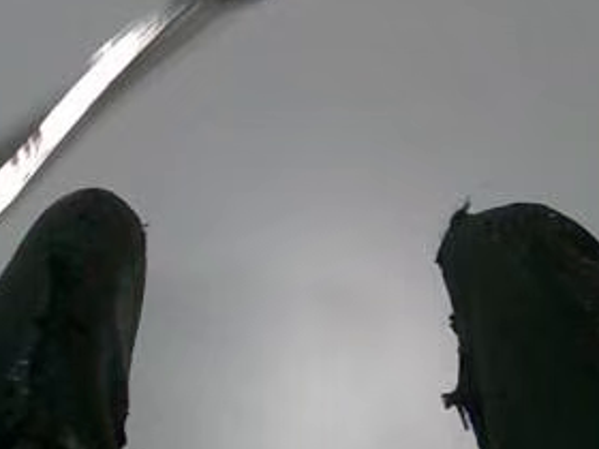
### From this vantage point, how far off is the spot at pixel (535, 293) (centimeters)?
Maybe 7.9 cm.

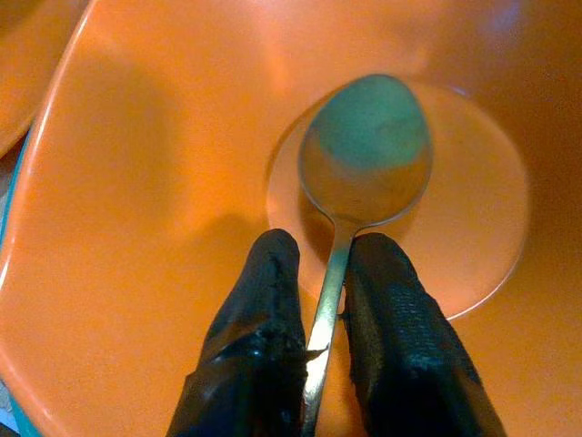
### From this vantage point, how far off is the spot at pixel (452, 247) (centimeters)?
Maybe 12.0 cm.

